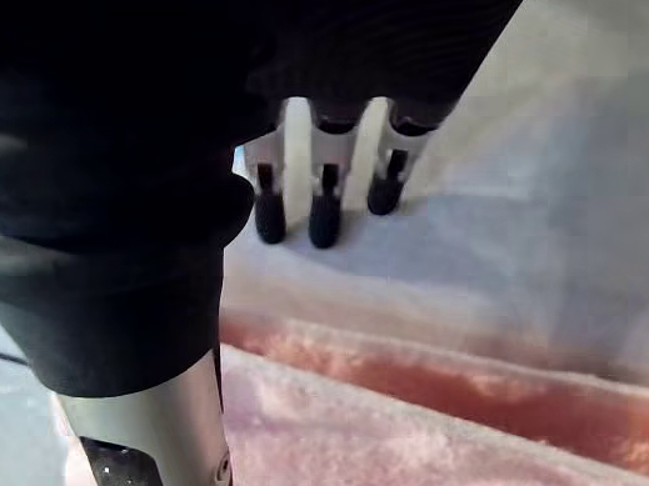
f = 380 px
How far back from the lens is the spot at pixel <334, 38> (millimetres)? 55 mm
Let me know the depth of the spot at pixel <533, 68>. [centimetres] 11.3 cm
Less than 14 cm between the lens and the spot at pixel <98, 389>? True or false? True
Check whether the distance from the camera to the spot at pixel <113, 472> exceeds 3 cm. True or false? True
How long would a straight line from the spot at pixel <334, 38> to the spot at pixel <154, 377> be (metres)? 0.063 m
